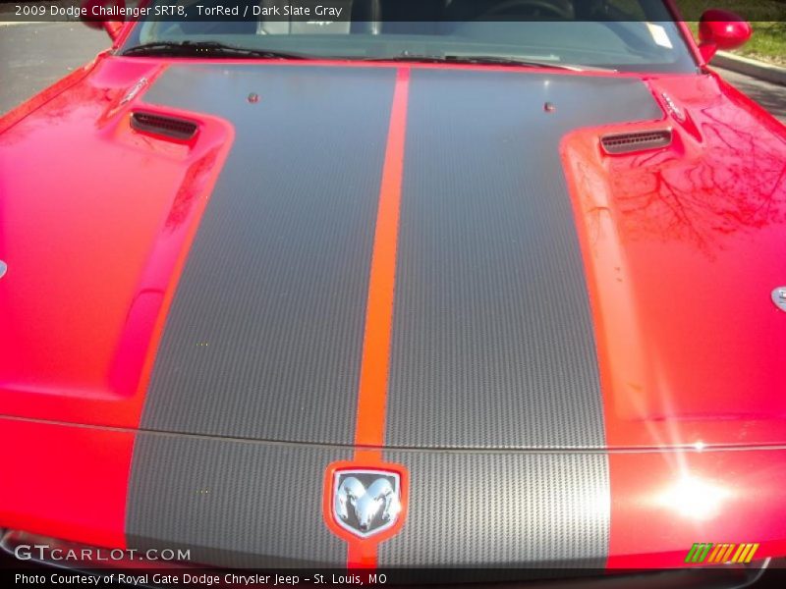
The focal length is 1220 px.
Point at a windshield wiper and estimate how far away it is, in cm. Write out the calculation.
Position in the image: (488, 60)
Edges: (364, 60), (614, 70)
Apparent span = sqrt((614 - 364)^2 + (70 - 60)^2) = 250 px
True span ≈ 67.2 cm
Depth = focal length * true span / apparent span = 1220 * 67.2 / 250 = 327.9 cm
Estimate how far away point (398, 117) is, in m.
2.871
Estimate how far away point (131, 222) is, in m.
2.490
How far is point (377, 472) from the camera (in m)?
2.015
